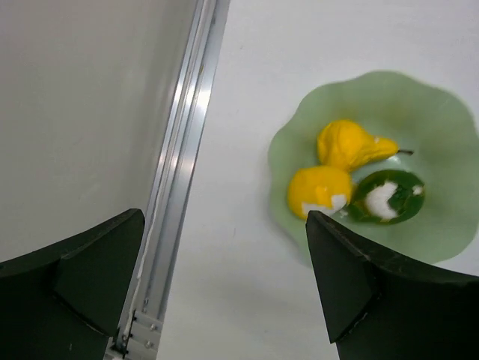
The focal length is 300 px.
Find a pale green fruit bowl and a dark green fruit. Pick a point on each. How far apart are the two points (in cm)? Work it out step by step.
Pale green fruit bowl: at (398, 108), depth: about 33.0 cm
Dark green fruit: at (388, 196), depth: about 31.2 cm
Gap across the image: about 10.1 cm
Depth gap = 33.0 - 31.2 = 1.8 cm
Straight-line distance = sqrt(gap across the image^2 + depth gap^2) = sqrt(10.1^2 + 1.8^2) = 10.3 cm
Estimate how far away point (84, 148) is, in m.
0.479
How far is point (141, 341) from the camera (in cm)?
47.9
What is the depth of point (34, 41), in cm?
51.8
